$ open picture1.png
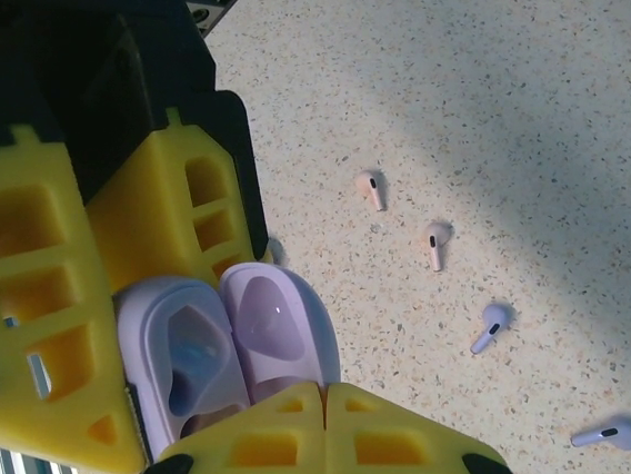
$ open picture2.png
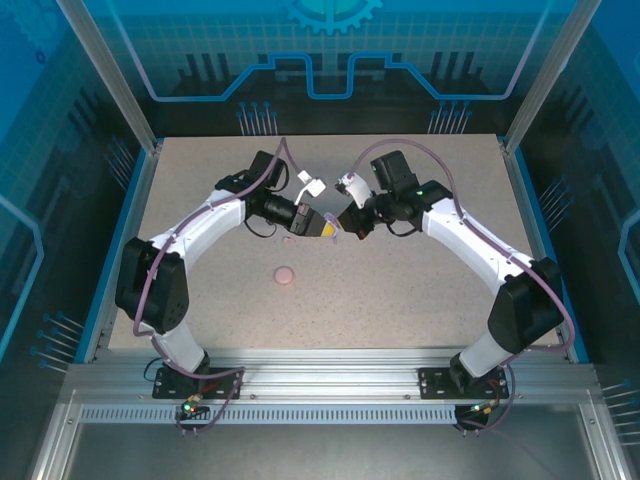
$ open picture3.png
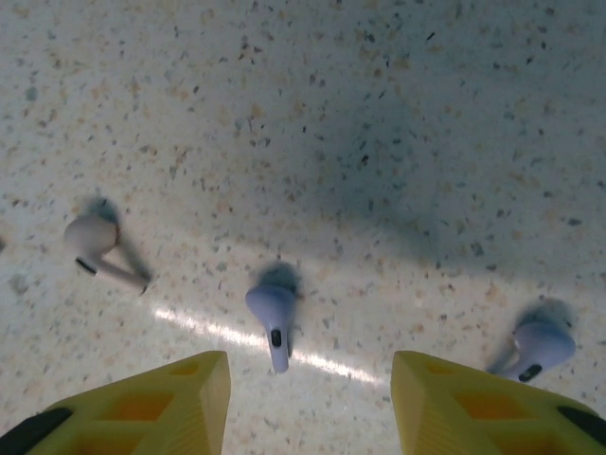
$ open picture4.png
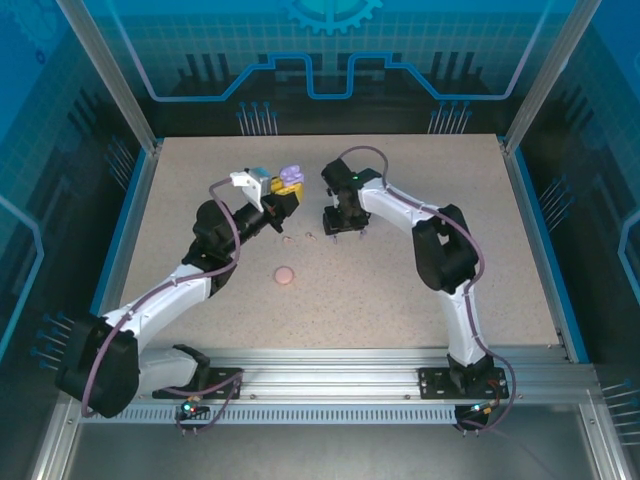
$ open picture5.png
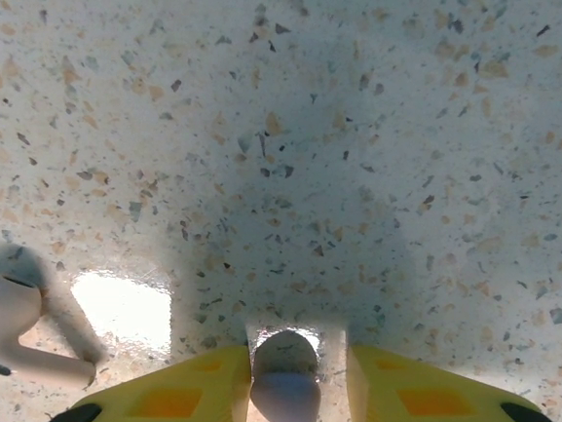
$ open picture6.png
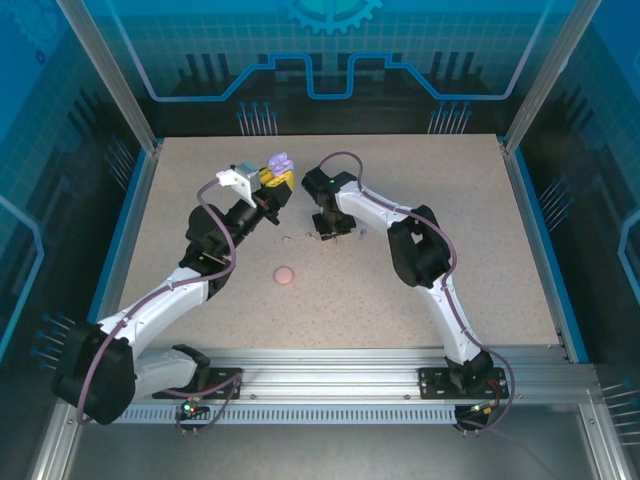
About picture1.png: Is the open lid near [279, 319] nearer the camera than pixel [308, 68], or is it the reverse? open lid near [279, 319]
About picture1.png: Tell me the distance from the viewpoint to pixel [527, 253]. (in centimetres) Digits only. 28.0
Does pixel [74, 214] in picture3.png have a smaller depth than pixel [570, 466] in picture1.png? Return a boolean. true
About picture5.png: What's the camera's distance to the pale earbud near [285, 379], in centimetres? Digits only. 8.5
